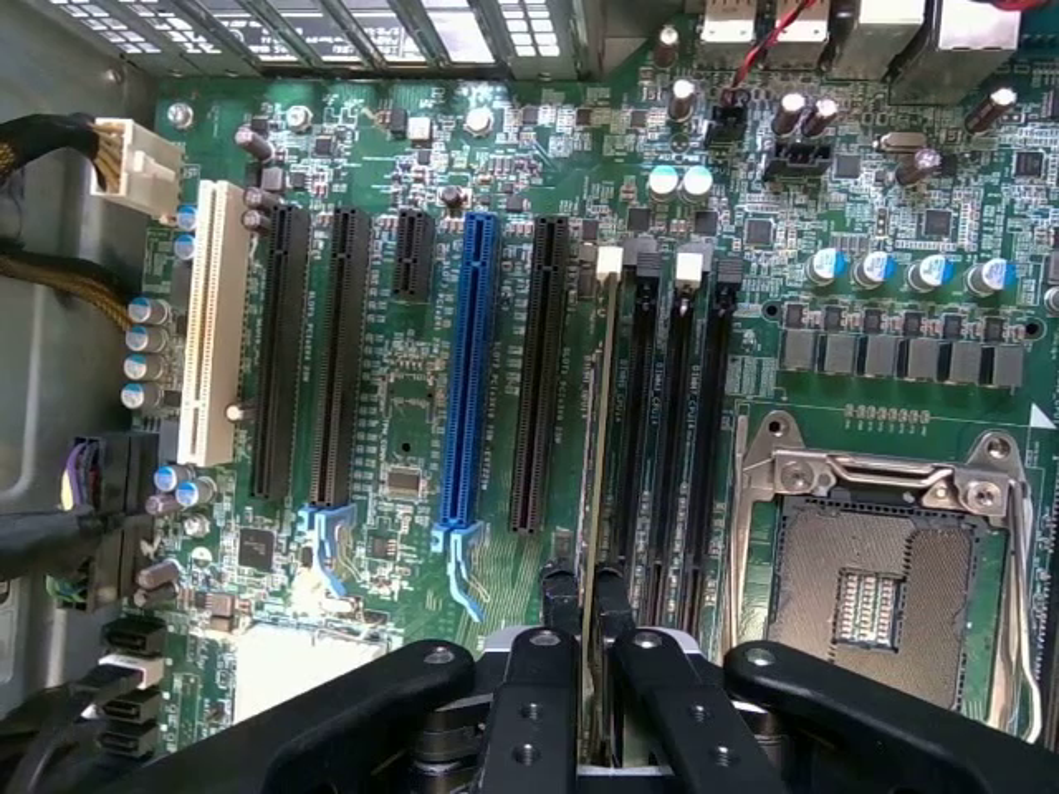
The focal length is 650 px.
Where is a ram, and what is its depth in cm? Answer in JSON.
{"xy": [604, 412], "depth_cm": 17.7}
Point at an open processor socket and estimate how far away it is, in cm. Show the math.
Pixel: (877, 579)
Edge pixels: (728, 557), (1026, 585)
Apparent size = sqrt((1026 - 728)^2 + (585 - 557)^2) = 299 px
Actual size: about 7.5 cm
Distance = focal length * actual size / apparent size = 650 * 7.5 / 299 = 16.3 cm
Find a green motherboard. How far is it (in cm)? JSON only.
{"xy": [397, 412], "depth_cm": 19.8}
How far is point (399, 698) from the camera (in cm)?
9.1
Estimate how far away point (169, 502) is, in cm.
20.2
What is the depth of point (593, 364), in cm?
18.7
